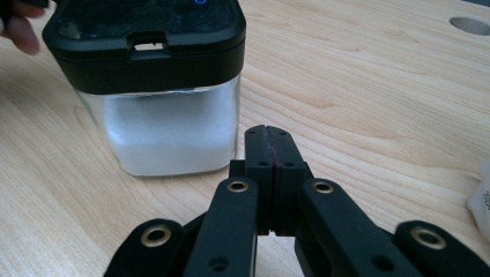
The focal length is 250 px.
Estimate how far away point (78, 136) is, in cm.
16.6
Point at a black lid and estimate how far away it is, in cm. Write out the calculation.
Position in the image: (96, 29)
Edges: (49, 46), (243, 46)
Size in pixels = 243 - 49 = 194 px
True size ≈ 6.6 cm
Distance from the camera = focal length × true size / size in pixels = 250 × 6.6 / 194 = 8.5 cm
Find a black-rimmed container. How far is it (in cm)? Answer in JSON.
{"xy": [148, 54], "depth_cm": 8.8}
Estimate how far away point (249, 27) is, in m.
0.275
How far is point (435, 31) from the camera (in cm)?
28.8
